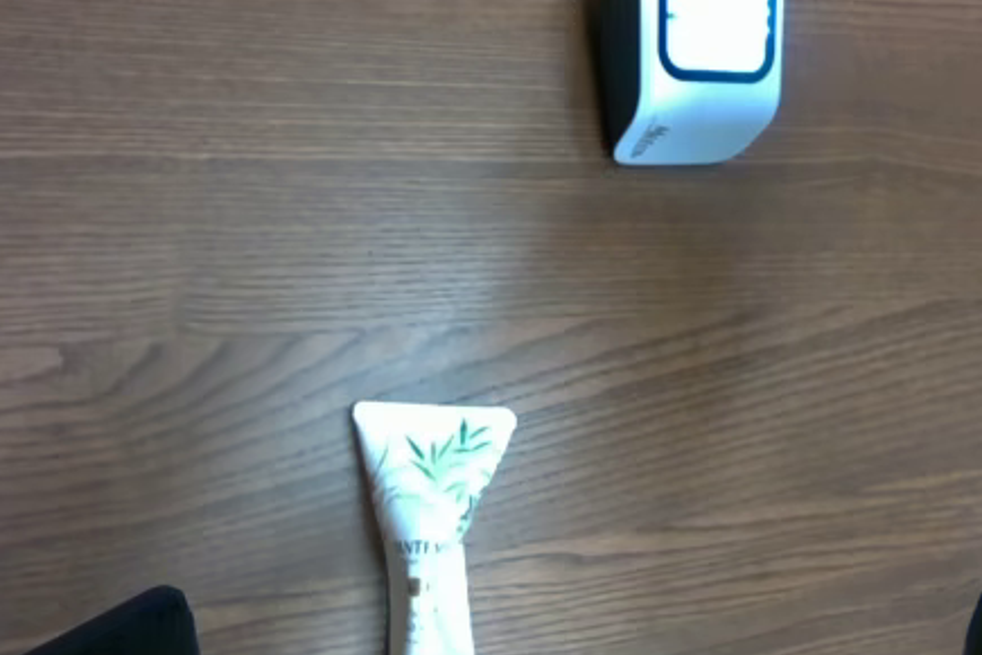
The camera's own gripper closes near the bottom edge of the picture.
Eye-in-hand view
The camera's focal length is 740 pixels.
How far left/right must the TCP travel to sit in line with the white Pantene tube, in millimetres?
=> left by 67
Along the approach vector, what's the offset from the TCP to the white Pantene tube, in millimetres? Just the number.
=> 235
